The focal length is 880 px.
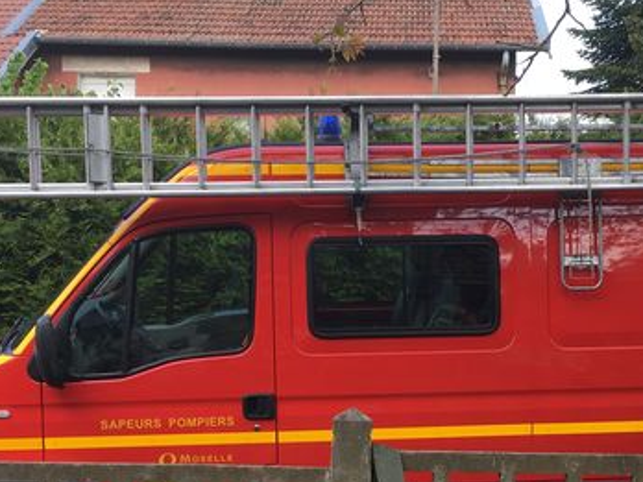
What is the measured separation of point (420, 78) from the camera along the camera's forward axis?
15.5 metres

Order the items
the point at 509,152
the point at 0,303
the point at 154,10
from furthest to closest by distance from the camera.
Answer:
the point at 154,10, the point at 0,303, the point at 509,152

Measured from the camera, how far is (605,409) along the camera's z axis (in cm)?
437

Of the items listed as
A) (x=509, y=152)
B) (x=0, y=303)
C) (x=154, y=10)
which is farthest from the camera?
(x=154, y=10)

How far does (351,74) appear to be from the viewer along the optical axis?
621 inches

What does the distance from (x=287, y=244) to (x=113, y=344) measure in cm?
101

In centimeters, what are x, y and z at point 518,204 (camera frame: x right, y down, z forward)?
(102, -19, 450)

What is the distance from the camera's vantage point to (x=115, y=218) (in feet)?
24.4

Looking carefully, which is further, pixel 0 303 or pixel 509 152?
pixel 0 303

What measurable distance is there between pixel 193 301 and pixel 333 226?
32.0 inches

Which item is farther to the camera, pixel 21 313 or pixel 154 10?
pixel 154 10

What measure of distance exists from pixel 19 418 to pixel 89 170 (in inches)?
50.7

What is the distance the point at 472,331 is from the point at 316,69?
11623 millimetres

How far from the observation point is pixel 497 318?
14.6 ft

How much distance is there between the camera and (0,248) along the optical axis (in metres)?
7.27

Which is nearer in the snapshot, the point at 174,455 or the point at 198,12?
the point at 174,455

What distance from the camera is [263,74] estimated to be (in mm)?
15707

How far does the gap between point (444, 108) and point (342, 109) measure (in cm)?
49

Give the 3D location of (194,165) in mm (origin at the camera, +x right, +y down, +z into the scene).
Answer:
(-640, -386, 4551)

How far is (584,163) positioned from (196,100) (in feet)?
6.29

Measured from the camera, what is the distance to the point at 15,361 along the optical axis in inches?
178

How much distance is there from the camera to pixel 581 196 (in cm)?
444

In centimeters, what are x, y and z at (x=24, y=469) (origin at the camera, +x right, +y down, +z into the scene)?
(-116, 90, 358)
